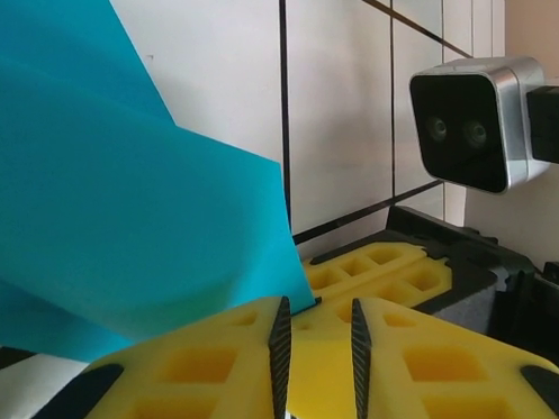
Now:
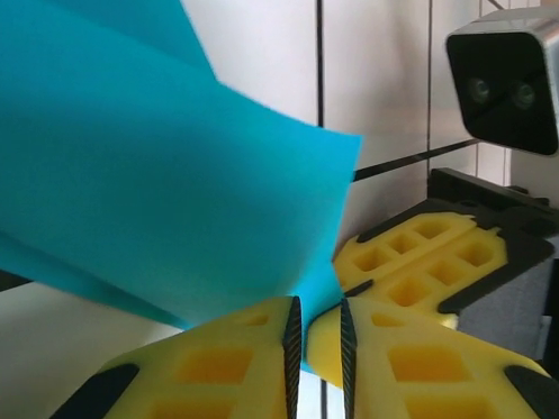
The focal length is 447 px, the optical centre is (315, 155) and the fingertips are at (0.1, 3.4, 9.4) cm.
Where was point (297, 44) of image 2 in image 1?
[263, 112]
